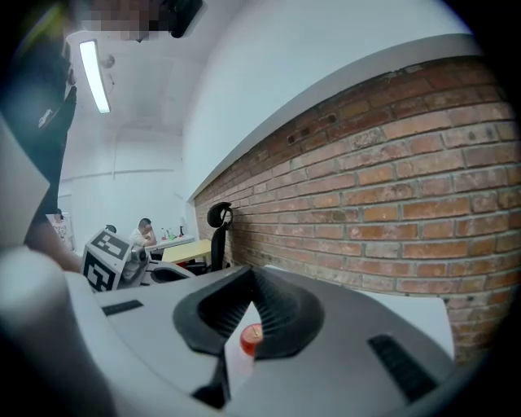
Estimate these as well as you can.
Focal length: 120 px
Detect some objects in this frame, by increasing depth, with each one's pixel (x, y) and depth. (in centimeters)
black office chair: [216, 213], 71.1 cm
yellow table: [200, 248], 115.7 cm

